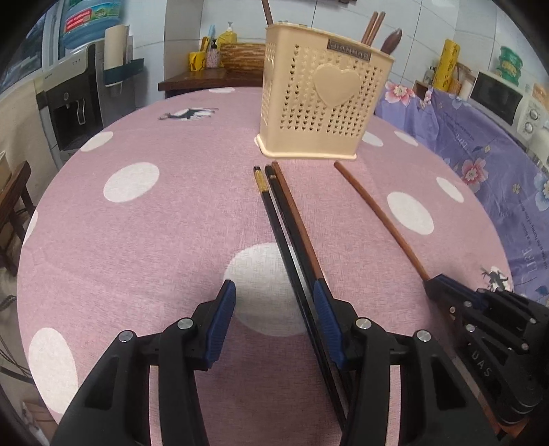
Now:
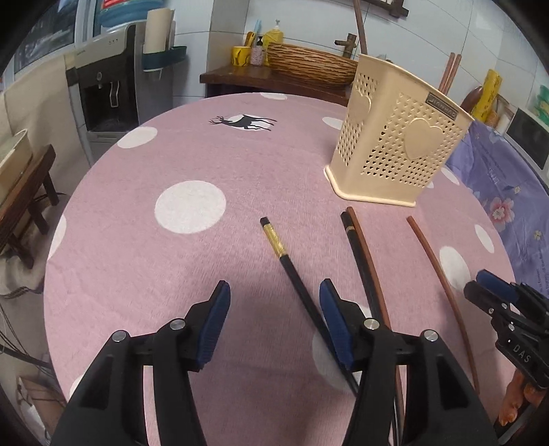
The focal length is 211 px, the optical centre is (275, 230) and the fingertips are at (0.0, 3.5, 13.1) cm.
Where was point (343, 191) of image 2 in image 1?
[270, 151]
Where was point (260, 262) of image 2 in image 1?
[180, 213]
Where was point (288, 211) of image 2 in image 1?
[213, 172]
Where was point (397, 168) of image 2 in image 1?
[319, 119]
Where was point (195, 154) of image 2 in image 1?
[142, 145]
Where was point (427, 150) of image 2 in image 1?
[346, 95]
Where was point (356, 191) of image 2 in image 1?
[283, 148]
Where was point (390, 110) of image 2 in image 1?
[290, 63]
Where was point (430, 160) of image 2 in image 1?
[355, 107]
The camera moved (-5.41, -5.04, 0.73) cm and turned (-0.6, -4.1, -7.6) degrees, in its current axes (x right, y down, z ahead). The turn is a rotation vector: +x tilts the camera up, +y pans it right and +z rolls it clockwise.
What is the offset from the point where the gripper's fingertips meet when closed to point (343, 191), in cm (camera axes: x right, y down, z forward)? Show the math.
In image 1: (270, 151)
Lens distortion: too large to triangulate
Depth ≈ 22.6 cm
Right of the camera ≈ 7.8 cm
Down from the camera ≈ -4.3 cm
From the fingertips = (right, down, depth) - fingertips = (7.8, -4.3, 22.6) - (0.0, 3.5, 13.1) = (7.8, -7.8, 9.5) cm
Between the fingers? no
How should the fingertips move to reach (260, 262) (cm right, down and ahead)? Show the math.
In image 1: (180, 213)
Lens distortion: small
Without the rotation = (180, 213) rotated by (0.6, 4.1, 7.6) degrees = (201, 200)
Shift in y = 200 - 262 = -62 px
Pixels from centre = 200 - 230 = -30 px
Depth = (focal length · move down - pixels from centre · move ahead) / shift = (211 · (-5.04) - (-30) · 0.73) / (-62) = (-1063.44 - (-21.9)) / (-62) = -1041.54 / (-62) = 16.8 cm
Right of the camera = (x - centre x) · depth / focal length = (260 - 275) · 16.8 / 211 = -1.2 cm
Down from the camera = (y - centre y) · depth / focal length = (262 - 230) · 16.8 / 211 = 2.5 cm
From the fingertips = (right, down, depth) - fingertips = (-1.2, 2.5, 16.8) - (0.0, 3.5, 13.1) = (-1.2, -1.0, 3.7) cm
Between the fingers? no
